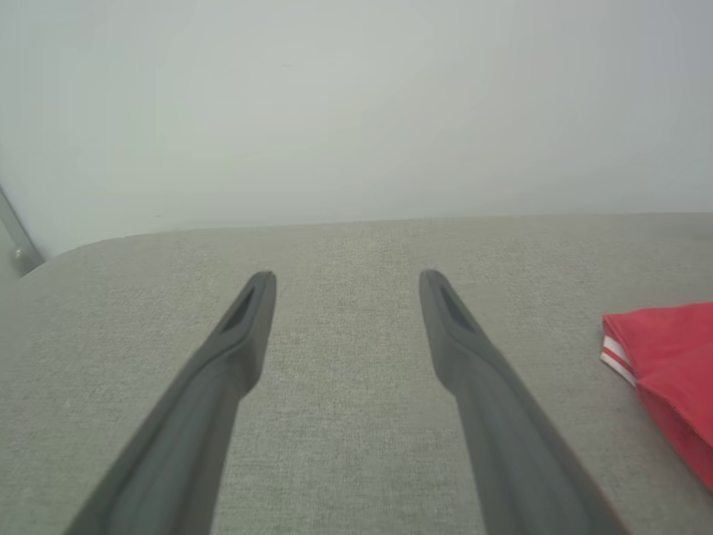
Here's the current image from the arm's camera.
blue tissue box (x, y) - not in frame
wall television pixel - can't see any wall television
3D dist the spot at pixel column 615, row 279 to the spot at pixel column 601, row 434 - 0.159 metres
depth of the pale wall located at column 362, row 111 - 0.537 metres
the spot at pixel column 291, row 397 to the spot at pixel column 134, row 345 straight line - 0.135 metres
